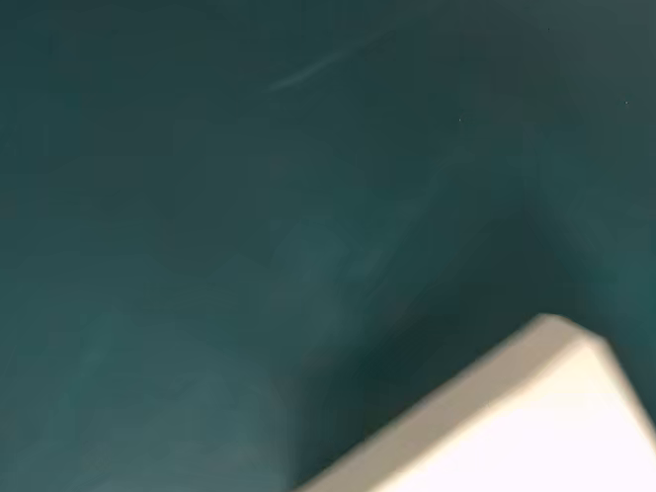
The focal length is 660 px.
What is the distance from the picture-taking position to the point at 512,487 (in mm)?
131

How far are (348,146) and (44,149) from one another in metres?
0.063

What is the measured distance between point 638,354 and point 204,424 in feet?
0.354

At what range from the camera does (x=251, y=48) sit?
0.552 feet

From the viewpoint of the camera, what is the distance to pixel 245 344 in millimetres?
169

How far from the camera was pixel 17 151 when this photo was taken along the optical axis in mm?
173

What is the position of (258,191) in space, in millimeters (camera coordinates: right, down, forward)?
(-13, -12, 169)

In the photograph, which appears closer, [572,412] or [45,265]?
[572,412]

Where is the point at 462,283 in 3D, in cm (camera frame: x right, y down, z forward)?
(3.4, 0.9, 16.4)

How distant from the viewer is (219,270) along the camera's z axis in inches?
6.68

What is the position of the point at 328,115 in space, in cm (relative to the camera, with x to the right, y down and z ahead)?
(0.2, -2.9, 16.7)

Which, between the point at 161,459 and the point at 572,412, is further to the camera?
the point at 161,459

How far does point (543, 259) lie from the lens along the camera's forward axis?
162 mm

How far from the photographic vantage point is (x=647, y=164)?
0.159 m

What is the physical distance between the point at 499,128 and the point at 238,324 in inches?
2.99

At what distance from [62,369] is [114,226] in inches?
1.25

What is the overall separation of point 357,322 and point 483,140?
5.2 centimetres

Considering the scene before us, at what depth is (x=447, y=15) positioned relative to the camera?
0.164m

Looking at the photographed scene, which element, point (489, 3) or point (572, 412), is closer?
point (572, 412)

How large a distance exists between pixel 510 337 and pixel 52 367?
4.05 inches

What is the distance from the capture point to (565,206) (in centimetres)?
16.1
